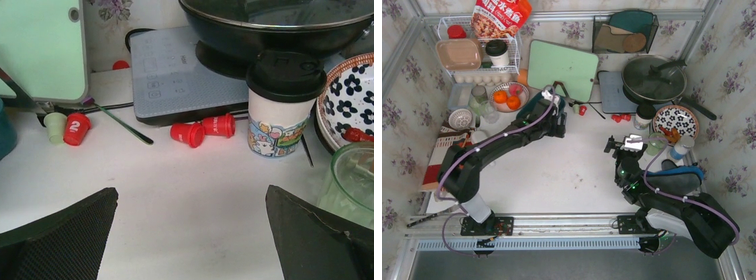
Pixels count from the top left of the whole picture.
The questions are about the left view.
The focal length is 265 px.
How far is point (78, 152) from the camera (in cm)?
39.2
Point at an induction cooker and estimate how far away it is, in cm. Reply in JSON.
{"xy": [183, 81], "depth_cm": 41.4}
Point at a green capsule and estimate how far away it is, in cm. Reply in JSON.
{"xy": [55, 126], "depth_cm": 39.6}
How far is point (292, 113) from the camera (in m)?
0.295
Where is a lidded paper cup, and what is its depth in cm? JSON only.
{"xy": [285, 108], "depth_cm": 28.9}
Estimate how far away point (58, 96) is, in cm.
39.7
